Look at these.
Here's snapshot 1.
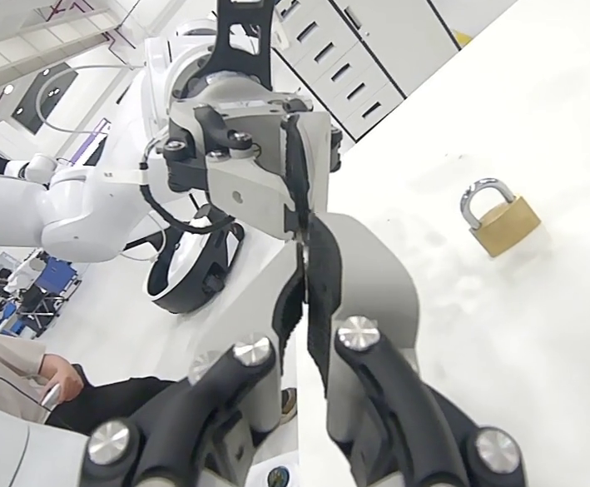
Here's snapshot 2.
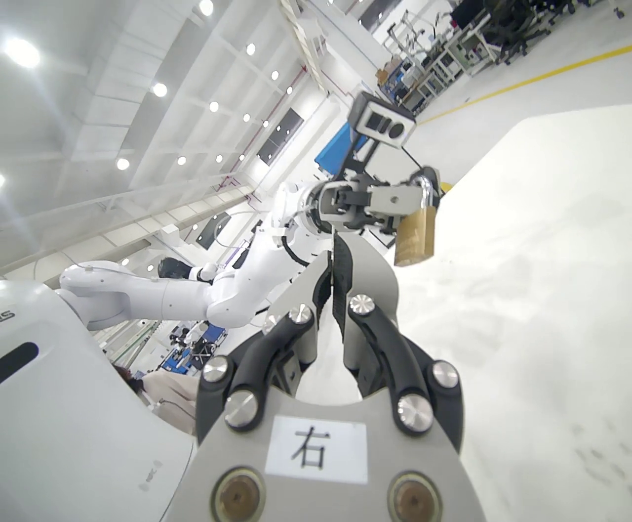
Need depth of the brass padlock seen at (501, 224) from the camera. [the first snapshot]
Around 29.6 centimeters
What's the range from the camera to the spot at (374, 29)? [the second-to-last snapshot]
Around 190.8 centimeters
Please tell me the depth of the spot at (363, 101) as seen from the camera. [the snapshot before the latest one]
Around 206.6 centimeters
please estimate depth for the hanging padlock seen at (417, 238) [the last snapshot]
Around 15.9 centimeters
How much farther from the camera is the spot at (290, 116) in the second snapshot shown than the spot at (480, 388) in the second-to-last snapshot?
569.5 centimeters
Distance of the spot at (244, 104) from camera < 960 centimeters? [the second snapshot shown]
Yes
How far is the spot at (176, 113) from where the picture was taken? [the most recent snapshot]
Around 356.0 centimeters
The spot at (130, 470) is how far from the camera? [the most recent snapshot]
Around 25.5 centimeters
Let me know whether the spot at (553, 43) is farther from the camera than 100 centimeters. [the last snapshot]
Yes
